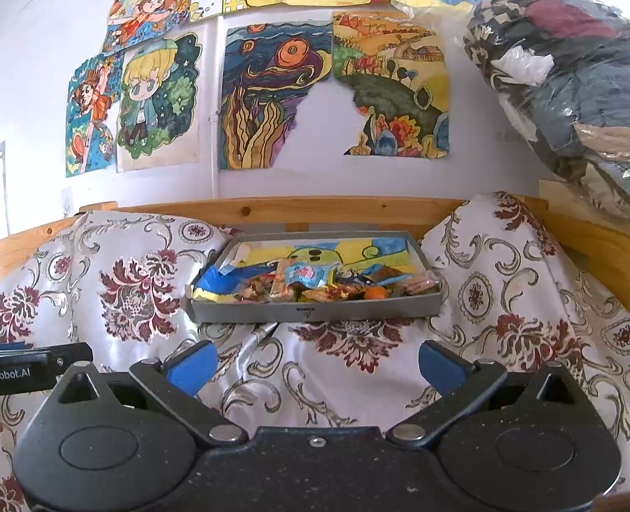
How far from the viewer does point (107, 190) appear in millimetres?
722

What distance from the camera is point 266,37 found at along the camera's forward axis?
59.6cm

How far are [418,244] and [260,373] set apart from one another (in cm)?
38.1

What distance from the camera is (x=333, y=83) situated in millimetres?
616

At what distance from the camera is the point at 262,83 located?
2.062 feet

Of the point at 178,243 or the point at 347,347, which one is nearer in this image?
the point at 347,347

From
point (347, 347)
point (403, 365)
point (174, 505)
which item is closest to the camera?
point (174, 505)

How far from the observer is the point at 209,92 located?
0.64m

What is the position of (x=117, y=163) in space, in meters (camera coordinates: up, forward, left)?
(0.258, 0.700, 0.538)

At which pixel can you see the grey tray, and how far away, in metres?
[315, 312], 0.404 metres

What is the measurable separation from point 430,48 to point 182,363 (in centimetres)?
76.9

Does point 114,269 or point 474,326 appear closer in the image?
point 474,326

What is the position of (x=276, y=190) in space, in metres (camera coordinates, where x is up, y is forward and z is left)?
(0.148, 0.691, 0.087)

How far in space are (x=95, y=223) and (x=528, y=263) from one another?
2.373 ft

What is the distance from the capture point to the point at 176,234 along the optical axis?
1.763 ft

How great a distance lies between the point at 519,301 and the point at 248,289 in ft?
1.20

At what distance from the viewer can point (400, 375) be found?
1.045ft

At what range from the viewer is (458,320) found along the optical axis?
382 mm
